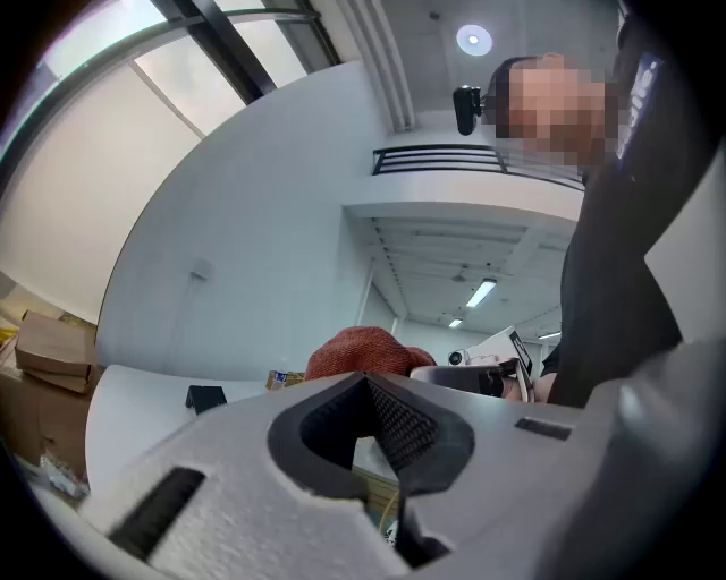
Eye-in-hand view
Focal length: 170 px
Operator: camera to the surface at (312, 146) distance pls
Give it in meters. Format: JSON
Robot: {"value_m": 1.115}
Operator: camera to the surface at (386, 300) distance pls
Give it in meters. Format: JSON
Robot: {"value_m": 4.063}
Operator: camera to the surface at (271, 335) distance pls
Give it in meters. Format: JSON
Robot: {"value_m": 1.066}
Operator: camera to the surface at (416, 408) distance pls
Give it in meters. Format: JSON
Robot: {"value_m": 0.066}
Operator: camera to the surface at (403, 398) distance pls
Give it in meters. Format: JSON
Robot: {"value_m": 0.075}
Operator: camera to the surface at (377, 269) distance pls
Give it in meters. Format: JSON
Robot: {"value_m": 2.838}
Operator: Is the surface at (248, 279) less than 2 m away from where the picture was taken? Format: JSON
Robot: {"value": true}
